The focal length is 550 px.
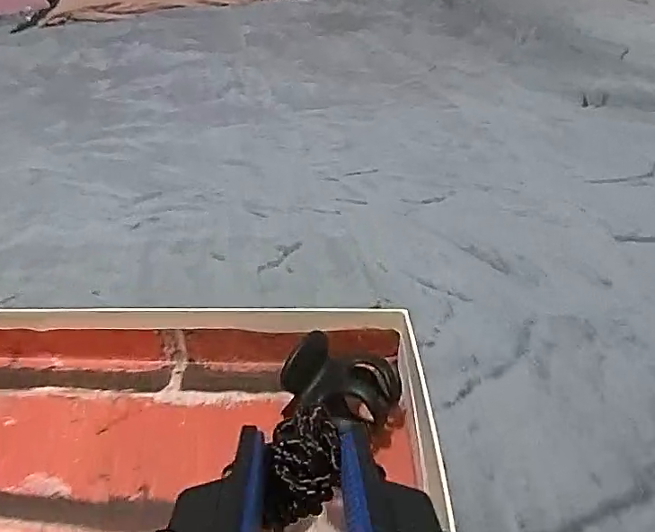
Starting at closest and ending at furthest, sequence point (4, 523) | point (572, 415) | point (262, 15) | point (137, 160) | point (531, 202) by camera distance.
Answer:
point (4, 523)
point (572, 415)
point (531, 202)
point (137, 160)
point (262, 15)

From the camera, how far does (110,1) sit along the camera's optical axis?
1268mm

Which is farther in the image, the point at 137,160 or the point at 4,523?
the point at 137,160

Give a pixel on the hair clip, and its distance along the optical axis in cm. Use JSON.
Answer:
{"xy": [342, 377], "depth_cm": 23.3}

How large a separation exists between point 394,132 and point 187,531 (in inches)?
19.81

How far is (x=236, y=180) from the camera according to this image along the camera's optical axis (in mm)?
454

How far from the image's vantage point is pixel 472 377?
28.0 centimetres

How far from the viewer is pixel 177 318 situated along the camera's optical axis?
0.908 ft

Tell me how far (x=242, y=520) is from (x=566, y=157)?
50.4 centimetres

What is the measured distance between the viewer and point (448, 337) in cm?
30.5

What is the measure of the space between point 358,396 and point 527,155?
36.3 cm

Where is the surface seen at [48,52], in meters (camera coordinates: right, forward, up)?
(-0.531, 0.923, 0.424)

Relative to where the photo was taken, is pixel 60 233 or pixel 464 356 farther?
pixel 60 233

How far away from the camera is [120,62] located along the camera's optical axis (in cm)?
80.4

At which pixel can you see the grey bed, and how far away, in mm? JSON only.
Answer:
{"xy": [612, 238], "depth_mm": 383}

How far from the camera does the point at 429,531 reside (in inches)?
3.13

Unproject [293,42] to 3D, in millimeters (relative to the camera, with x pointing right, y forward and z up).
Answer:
(-52, 853, 364)

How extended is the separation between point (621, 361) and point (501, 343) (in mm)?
73

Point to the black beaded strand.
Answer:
[302,467]

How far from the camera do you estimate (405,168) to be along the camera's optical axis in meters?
0.474
